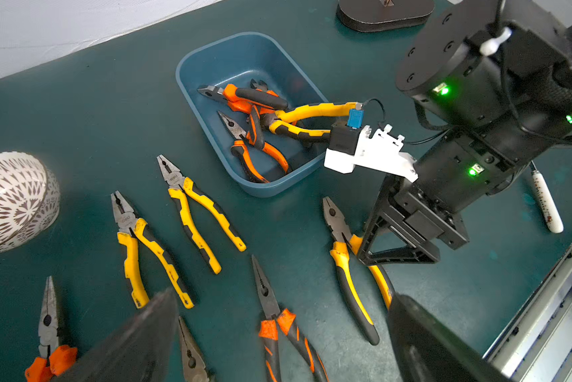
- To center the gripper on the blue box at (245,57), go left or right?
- My answer: left.
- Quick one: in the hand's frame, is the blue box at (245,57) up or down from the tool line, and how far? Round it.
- It's 9 cm up in the gripper's frame.
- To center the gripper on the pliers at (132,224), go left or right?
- My answer: left.
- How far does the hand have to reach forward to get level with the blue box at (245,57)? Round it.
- 38 cm forward.
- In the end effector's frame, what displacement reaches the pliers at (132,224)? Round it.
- It's 19 cm left, 9 cm down and 17 cm forward in the gripper's frame.
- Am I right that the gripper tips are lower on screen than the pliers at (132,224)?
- Yes.
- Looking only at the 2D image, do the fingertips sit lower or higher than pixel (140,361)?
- In the 2D image, the fingertips appear higher than pixel (140,361).
